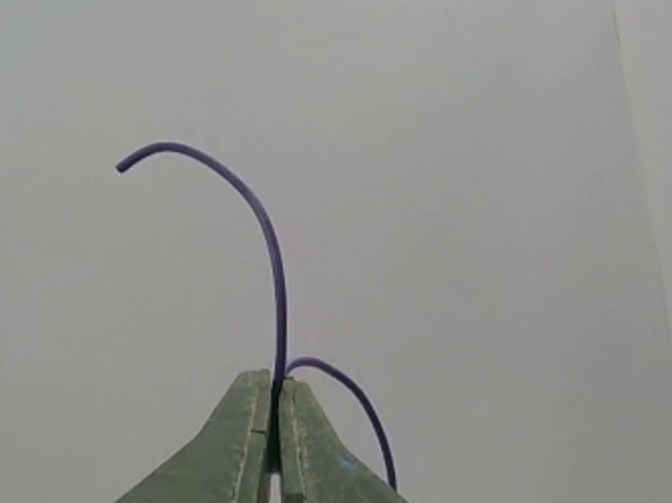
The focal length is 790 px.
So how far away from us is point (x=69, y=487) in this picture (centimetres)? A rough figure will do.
Point (x=69, y=487) sits about 67 cm away.
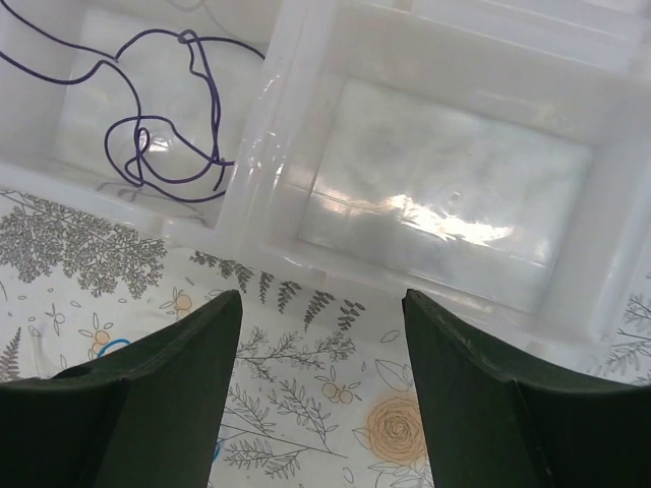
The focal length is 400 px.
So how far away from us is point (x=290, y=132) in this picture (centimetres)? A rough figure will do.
Point (x=290, y=132) sits about 16 cm away.
